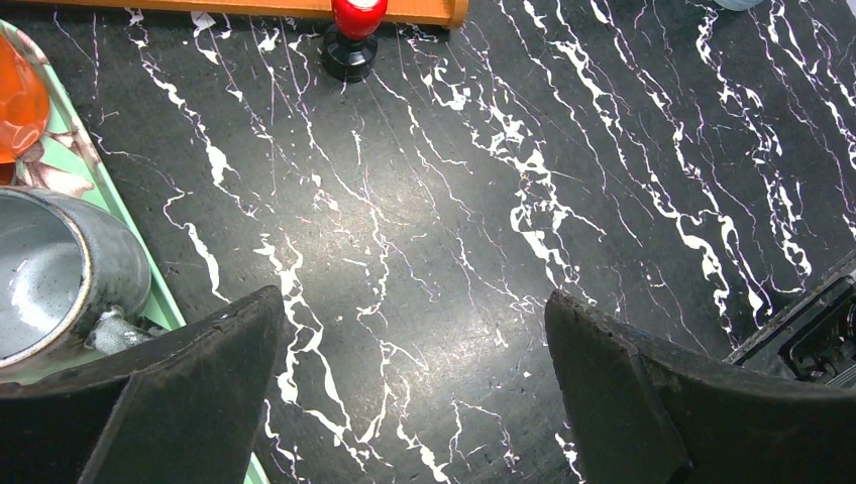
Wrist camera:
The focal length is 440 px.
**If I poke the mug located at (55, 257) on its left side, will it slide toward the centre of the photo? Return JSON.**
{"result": "yes"}

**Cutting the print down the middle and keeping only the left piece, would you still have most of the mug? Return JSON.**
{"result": "yes"}

